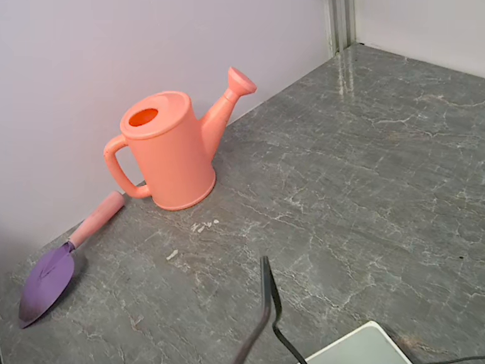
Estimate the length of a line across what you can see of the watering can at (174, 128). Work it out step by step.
Real size ≈ 12.5 cm
Edges: (129, 109), (217, 147)
Apparent size = sqrt((217 - 129)^2 + (147 - 109)^2) = 96 px
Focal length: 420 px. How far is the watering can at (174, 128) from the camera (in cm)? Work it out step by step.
Distance = focal length * real size / apparent size = 420 * 12.5 / 96 = 54.7 cm
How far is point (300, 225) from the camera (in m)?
0.496
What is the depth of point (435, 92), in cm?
58.6
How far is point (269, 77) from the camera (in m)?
0.749
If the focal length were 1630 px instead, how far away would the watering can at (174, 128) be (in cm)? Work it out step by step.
Distance = focal length * real size / apparent size = 1630 * 12.5 / 96 = 212.2 cm
